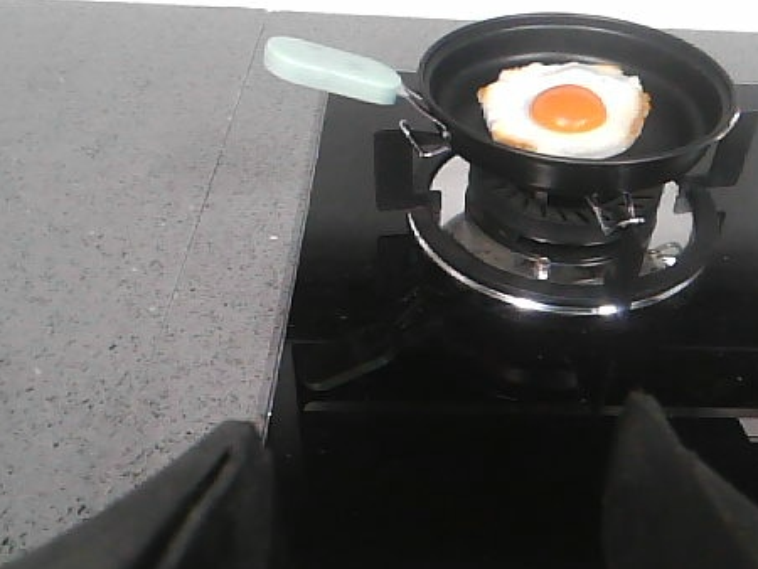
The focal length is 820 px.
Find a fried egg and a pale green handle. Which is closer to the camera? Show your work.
Fried egg: pixel (560, 110), depth ≈ 43.0 cm
Pale green handle: pixel (312, 64), depth ≈ 37.7 cm
Comparison: 37.7 < 43.0
Closer: pale green handle
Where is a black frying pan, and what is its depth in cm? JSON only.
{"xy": [694, 101], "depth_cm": 45.3}
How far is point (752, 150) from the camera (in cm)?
55.7
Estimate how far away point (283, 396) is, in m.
0.379
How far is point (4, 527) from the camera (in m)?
0.326
